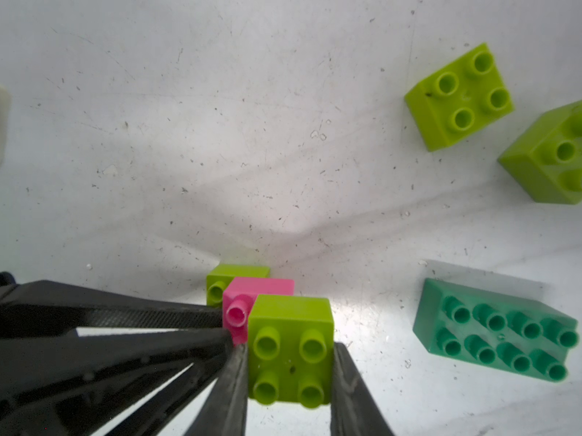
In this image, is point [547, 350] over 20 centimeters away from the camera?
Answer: Nope.
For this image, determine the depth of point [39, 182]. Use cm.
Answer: In this image, the depth of point [39, 182] is roughly 15.4 centimeters.
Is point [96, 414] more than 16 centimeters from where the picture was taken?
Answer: Nope.
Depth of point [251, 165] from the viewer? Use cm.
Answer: The z-distance from the camera to point [251, 165] is 14.0 centimeters.
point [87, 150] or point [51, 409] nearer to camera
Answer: The nearer to the camera, of point [87, 150] and point [51, 409], is point [51, 409].
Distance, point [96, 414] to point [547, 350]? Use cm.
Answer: The vector from point [96, 414] to point [547, 350] has a length of 20.5 centimeters.
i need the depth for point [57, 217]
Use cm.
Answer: From the lens, point [57, 217] is about 15.5 centimeters away.
